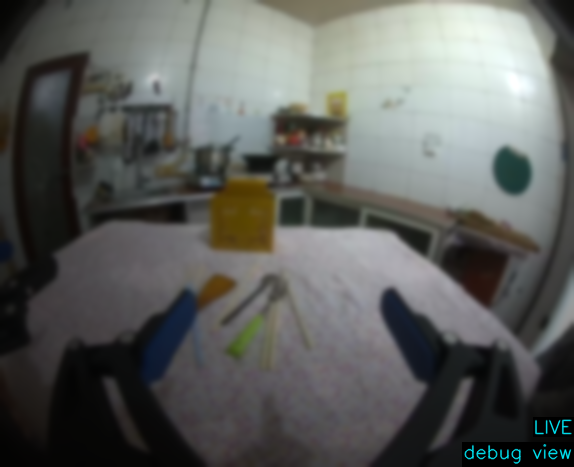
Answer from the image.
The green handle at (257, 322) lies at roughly 29 cm from the camera.
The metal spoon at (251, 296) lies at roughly 35 cm from the camera.
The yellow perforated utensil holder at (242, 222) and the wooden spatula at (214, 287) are 19 cm apart.
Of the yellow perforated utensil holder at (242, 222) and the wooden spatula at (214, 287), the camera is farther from the yellow perforated utensil holder.
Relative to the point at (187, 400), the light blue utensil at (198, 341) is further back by 9 cm.
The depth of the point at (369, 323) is 30 cm.
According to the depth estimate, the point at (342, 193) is 149 cm from the camera.
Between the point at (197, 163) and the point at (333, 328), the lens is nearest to the point at (333, 328).
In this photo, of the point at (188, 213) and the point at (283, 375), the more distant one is the point at (188, 213).
